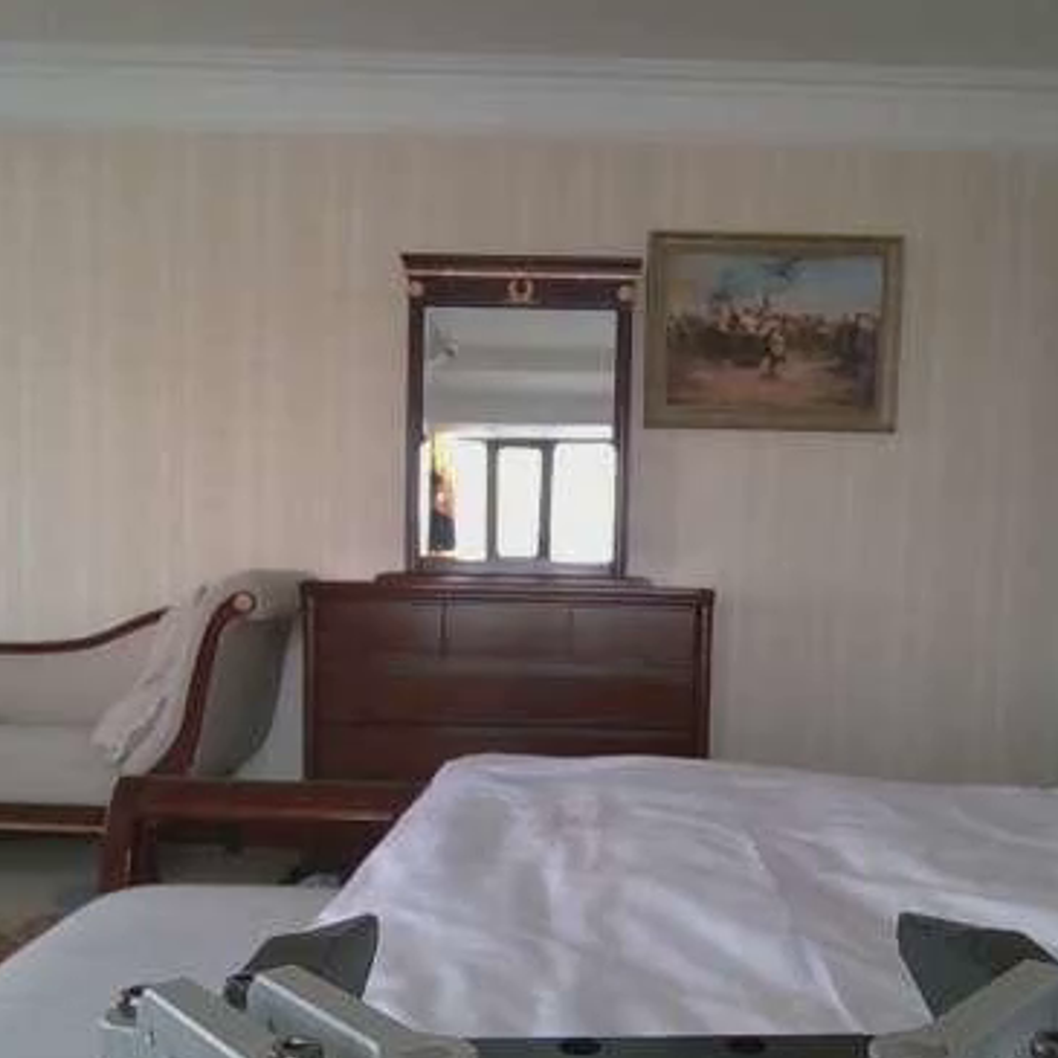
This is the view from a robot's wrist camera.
- Depth to the sheet near [610, 894], please. In m, please. Digits only.
= 1.06
- Width across the painting, please. In m, please. Digits only.
= 0.80
- Where along the depth axis is the dresser, counting from the camera in m? Digits only.
= 3.22
